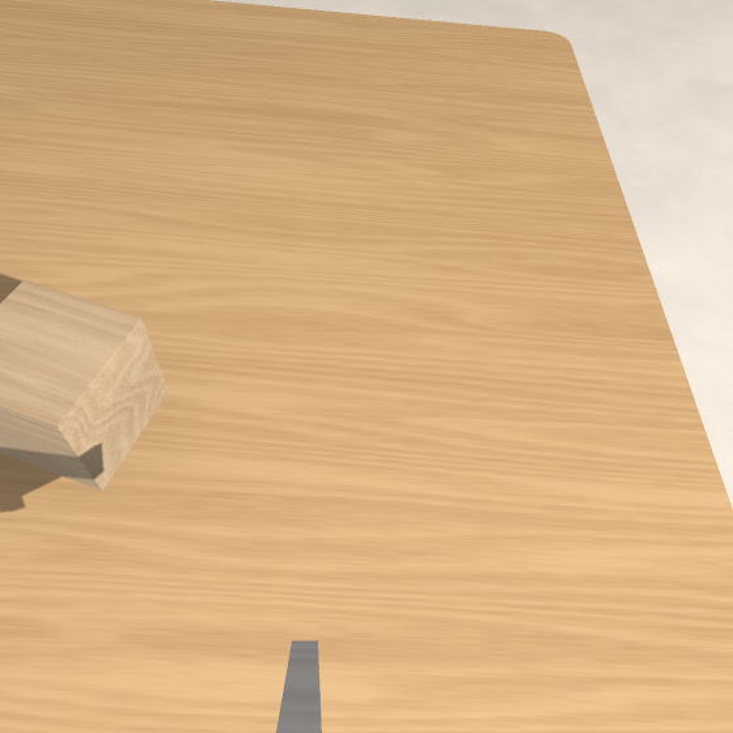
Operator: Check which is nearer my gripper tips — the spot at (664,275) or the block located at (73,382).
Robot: the block located at (73,382)
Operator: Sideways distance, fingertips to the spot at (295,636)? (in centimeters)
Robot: right by 2.6 cm
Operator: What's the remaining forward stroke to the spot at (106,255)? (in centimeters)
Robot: about 16.8 cm
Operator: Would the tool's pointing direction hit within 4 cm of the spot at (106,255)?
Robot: no
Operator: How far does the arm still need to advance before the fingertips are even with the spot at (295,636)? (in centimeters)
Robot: about 6.0 cm
